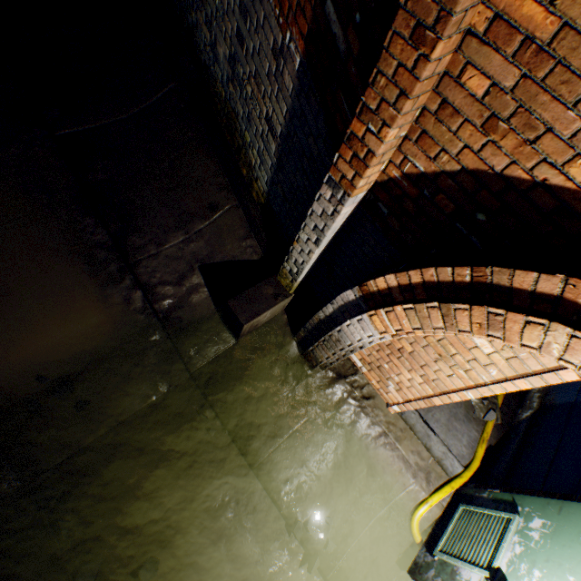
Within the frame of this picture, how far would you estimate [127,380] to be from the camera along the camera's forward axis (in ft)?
10.3

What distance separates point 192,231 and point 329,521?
354 centimetres

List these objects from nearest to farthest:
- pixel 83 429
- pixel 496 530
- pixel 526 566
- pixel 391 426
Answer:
pixel 526 566 < pixel 496 530 < pixel 83 429 < pixel 391 426

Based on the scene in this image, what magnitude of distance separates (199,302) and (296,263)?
4.32 ft

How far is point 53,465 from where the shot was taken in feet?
9.09

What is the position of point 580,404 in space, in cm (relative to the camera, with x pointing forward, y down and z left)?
(363, 142, -363)

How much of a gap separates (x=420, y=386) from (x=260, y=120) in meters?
3.07

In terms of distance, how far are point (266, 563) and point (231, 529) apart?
0.48 metres

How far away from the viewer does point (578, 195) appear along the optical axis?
128 centimetres

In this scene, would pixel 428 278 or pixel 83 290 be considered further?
pixel 83 290

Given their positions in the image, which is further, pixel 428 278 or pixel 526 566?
pixel 526 566

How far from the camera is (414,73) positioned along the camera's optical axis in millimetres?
1379

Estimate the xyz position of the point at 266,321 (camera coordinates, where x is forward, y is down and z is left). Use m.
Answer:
(3.74, 0.40, 0.31)

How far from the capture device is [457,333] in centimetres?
180

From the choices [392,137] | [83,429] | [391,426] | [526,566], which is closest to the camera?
[392,137]

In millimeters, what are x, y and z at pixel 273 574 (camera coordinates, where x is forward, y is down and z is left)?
(2891, 2823, 167)

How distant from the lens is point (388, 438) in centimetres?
338

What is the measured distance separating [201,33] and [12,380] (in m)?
3.71

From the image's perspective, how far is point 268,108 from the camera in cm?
259

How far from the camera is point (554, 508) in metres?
2.41

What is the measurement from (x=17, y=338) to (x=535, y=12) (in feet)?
13.3

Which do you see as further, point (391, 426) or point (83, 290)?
point (391, 426)

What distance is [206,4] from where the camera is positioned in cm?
258
